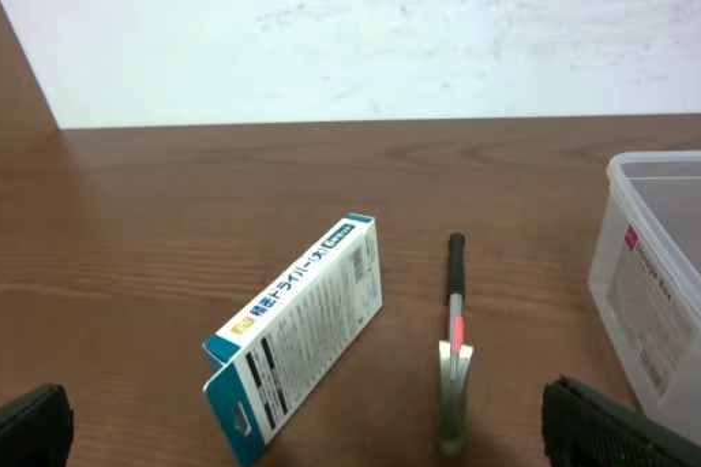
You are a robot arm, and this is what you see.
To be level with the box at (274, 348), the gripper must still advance 11.2 centimetres.
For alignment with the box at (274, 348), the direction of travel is left.
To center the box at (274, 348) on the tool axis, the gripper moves 2.4 centimetres to the left and 7.7 centimetres down.
